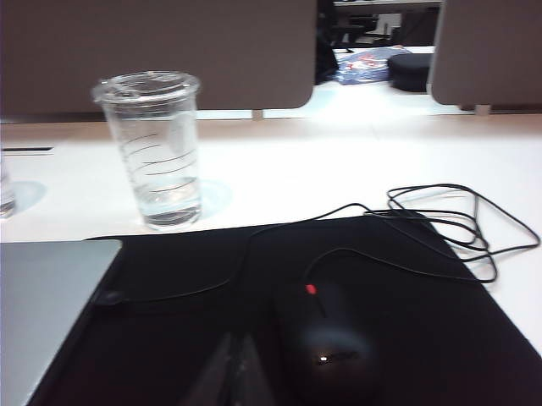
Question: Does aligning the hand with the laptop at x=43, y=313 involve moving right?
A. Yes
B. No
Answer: B

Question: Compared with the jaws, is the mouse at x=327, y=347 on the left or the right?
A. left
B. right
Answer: B

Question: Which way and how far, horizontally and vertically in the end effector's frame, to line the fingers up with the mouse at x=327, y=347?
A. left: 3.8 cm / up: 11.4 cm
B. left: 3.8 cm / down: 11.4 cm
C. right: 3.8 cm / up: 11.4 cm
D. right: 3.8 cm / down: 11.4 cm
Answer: D

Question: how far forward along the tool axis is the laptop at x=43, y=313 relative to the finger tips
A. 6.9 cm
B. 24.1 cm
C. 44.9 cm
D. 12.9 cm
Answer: D

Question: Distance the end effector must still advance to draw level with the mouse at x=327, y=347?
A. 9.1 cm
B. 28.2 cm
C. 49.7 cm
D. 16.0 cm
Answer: A

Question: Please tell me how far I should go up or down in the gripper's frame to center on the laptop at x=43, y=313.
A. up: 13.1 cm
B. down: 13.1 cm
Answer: B

